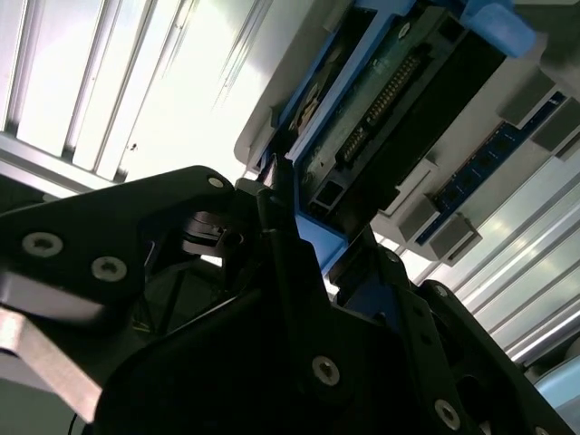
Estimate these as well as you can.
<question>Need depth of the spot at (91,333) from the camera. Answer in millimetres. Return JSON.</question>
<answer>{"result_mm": 65}</answer>
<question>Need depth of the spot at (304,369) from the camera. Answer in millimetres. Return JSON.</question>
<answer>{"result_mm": 64}</answer>
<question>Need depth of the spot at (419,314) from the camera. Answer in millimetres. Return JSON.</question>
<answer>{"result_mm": 96}</answer>
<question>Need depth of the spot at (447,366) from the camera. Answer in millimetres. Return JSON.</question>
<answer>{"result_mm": 83}</answer>
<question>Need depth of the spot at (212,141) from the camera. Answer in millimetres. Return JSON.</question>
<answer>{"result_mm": 267}</answer>
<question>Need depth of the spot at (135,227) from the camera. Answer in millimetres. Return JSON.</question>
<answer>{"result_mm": 81}</answer>
